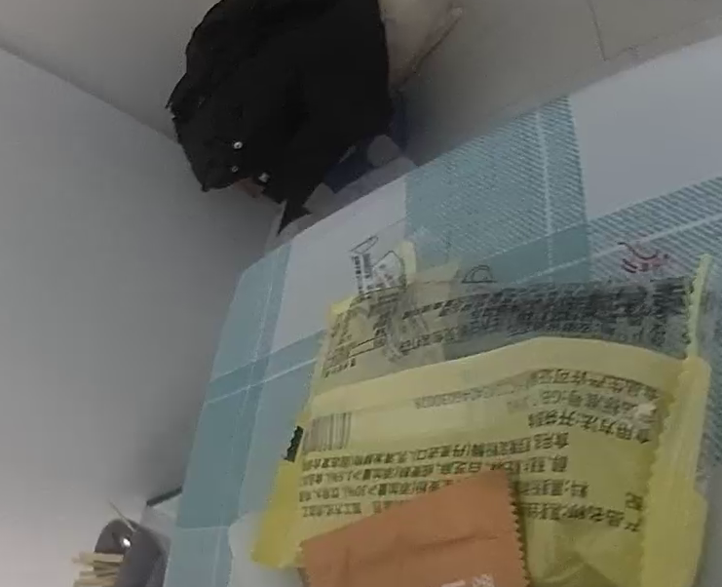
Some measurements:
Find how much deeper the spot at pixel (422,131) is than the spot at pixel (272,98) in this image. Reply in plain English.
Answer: Around 265mm deeper.
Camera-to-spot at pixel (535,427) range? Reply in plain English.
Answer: 113mm or so.
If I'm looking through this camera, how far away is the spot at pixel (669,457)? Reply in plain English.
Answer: Looks like 93mm.
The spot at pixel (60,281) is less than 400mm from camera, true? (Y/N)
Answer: N
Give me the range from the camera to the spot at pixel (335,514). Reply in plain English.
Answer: The depth is 145mm.
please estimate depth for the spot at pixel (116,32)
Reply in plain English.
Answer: It's about 1191mm away.
